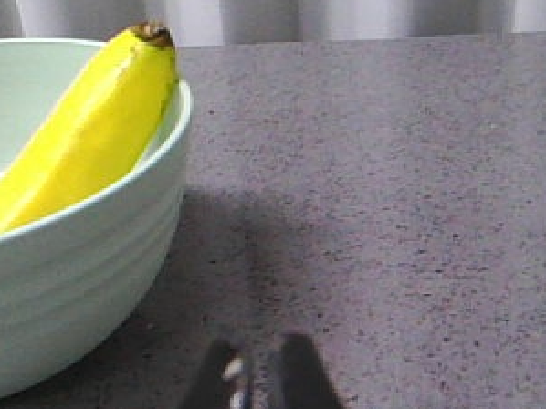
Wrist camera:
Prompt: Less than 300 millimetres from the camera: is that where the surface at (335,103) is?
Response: nope

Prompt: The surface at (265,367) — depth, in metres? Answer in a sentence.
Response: Measured from the camera, the surface at (265,367) is 0.102 metres away.

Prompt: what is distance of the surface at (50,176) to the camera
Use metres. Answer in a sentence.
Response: The estimated depth of the surface at (50,176) from the camera is 0.343 metres.

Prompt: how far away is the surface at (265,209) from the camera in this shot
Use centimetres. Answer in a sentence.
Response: The distance between the lens and the surface at (265,209) is 45.0 centimetres.

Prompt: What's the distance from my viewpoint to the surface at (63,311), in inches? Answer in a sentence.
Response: The distance between the lens and the surface at (63,311) is 11.2 inches.

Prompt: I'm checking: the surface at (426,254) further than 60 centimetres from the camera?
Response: nope

